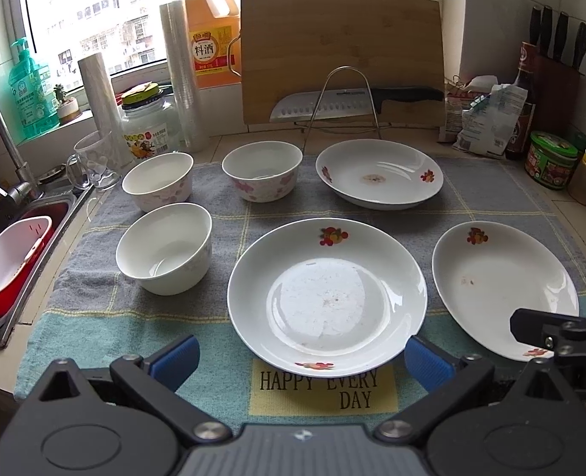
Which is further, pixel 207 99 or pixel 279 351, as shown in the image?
pixel 207 99

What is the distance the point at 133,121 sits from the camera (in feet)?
1.592

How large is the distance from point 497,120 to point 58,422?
64.8 centimetres

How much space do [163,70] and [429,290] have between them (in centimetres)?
70.3

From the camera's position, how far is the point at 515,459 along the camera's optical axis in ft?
0.121

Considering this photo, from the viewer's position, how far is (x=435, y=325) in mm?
269

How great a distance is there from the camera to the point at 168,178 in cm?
45.2

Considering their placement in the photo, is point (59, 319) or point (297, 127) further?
point (297, 127)

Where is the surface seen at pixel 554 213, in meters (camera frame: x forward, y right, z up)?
(0.385, 0.422, 0.049)

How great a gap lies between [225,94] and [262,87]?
0.114 metres

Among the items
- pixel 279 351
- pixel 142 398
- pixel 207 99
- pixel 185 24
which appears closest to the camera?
pixel 142 398

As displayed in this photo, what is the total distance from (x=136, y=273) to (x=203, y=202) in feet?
0.498

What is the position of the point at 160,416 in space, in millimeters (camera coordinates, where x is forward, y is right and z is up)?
(62, -32, -42)

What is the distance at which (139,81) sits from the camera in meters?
0.627

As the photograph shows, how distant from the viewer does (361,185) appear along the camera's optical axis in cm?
43.5

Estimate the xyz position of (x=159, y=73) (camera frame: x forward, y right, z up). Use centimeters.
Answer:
(62.2, -31.0, 38.8)

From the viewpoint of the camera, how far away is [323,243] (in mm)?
341

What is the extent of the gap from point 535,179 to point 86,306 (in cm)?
73.0

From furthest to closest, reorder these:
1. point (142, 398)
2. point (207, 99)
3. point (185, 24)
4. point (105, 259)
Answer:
1. point (207, 99)
2. point (185, 24)
3. point (105, 259)
4. point (142, 398)

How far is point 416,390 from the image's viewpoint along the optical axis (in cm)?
22.3

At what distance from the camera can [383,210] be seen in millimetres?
397

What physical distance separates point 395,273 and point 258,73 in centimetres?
39.3

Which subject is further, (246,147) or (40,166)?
(40,166)
